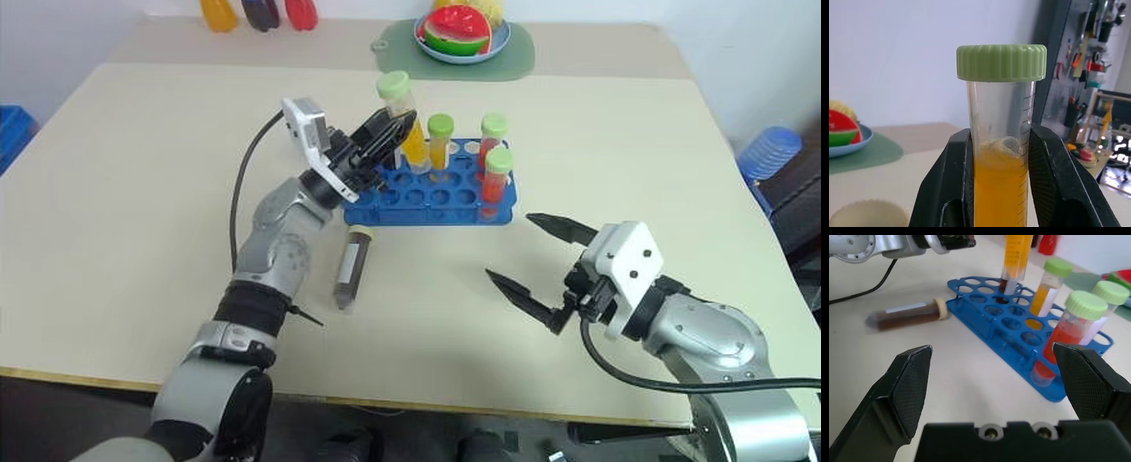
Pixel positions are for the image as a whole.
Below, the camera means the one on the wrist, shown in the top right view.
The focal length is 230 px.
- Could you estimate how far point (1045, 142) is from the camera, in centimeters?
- ~7.6 centimeters
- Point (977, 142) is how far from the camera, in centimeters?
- ~8.7 centimeters
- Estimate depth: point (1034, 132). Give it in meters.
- ~0.084 meters
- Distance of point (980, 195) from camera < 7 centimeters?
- no
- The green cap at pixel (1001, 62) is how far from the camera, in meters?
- ~0.072 meters
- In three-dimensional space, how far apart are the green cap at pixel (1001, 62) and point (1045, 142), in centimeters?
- ~3.0 centimeters
